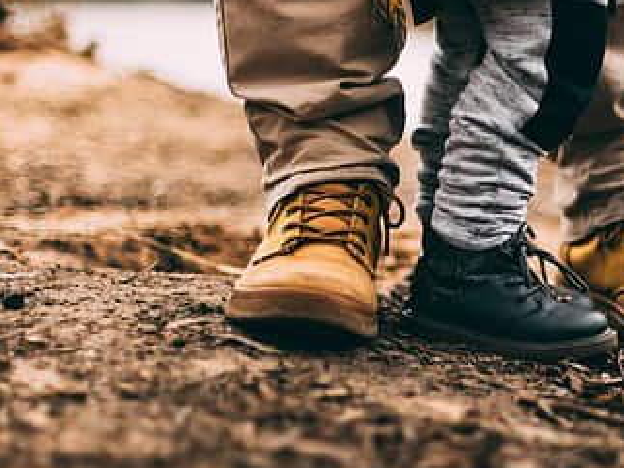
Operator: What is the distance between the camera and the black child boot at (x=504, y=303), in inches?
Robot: 50in
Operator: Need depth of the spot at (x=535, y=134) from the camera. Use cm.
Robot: 125cm
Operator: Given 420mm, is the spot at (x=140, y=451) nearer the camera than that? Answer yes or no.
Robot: no
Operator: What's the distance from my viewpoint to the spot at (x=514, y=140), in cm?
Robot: 125cm
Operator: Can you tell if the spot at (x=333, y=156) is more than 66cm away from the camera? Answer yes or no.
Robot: yes
